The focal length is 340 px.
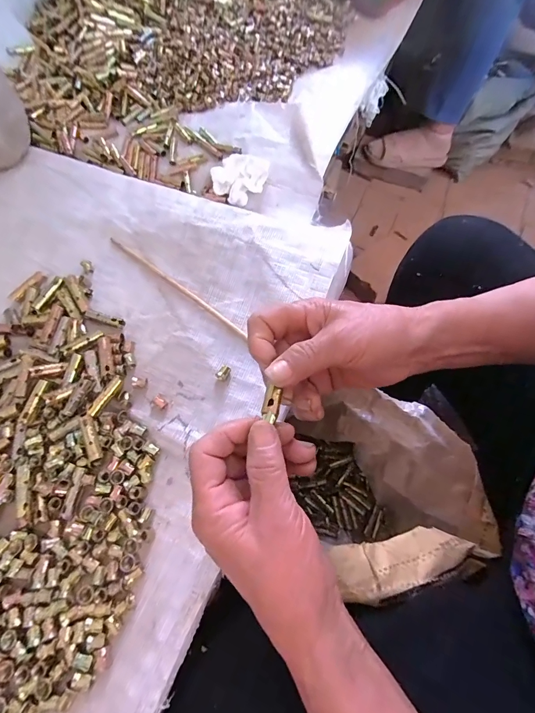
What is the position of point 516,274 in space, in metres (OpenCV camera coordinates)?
(0.293, -0.097, 0.404)

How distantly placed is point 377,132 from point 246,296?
1.019 m

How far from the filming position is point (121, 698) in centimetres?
23.6

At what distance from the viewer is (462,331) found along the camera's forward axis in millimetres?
255

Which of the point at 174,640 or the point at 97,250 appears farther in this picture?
the point at 97,250

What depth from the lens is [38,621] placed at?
9.89 inches

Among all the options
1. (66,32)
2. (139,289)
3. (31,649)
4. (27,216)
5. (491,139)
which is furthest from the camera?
(491,139)

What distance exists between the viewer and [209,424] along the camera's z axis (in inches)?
12.38

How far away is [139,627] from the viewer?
9.97 inches

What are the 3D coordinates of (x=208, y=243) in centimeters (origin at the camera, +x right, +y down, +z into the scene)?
(-6.4, -12.3, 37.4)

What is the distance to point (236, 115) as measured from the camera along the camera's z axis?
467 millimetres

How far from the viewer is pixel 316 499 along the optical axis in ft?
1.659

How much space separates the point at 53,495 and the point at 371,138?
3.858ft

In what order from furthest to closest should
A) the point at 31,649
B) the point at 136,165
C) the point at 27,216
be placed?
1. the point at 136,165
2. the point at 27,216
3. the point at 31,649

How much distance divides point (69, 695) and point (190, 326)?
11.50 inches

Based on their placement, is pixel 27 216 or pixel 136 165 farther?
pixel 136 165

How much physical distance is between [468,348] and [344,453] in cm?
29.4

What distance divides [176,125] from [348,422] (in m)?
0.458

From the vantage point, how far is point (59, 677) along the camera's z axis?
0.237m

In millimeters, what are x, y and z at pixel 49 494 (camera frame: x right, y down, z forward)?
(-182, 115, 286)

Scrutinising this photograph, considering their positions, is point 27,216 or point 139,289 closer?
point 139,289

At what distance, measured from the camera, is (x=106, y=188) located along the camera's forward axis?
41.8 cm

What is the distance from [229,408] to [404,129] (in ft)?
3.615
